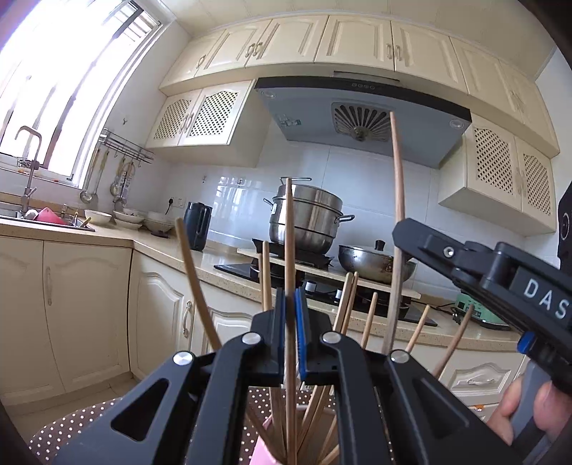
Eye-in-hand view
Checking: how far is the surface at (203,62) from my camera right now? Reply in plain English. About 96.1 cm from the camera.
How much distance separates the camera from the surface at (192,134)? Reply in plain English. Maybe 104.3 cm.
Distance, the surface at (203,62) to the surface at (232,361)? Reply in plain English. My estimate is 154.0 cm.
Compare the surface at (420,121) with the surface at (224,56): which one is closer to the camera? Reply in plain English. The surface at (420,121), it seems.
